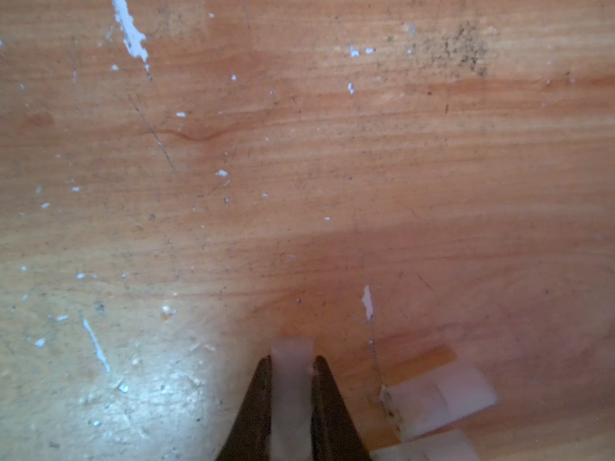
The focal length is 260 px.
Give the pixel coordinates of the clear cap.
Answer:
(290,383)

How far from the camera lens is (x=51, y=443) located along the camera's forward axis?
91 millimetres

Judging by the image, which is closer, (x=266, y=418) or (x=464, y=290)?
(x=266, y=418)

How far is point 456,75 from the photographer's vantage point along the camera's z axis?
11.1 centimetres

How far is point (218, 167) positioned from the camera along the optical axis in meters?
0.099

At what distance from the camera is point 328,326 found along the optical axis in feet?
0.337

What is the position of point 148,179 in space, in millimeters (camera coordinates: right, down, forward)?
(-62, -18, 96)

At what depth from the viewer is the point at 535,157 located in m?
0.114

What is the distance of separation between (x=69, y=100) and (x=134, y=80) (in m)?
0.026

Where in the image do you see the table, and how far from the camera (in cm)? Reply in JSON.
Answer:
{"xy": [140, 395], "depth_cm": 9.5}

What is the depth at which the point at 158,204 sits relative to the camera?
9.7cm

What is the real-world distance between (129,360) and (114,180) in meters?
0.064

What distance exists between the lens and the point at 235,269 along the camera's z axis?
3.91 inches

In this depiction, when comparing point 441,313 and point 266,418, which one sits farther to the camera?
point 441,313

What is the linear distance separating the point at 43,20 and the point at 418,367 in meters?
0.196

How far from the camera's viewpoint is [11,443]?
0.294ft

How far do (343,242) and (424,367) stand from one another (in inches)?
2.22

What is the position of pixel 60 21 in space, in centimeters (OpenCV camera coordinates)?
(-9.7, -7.7, 9.4)
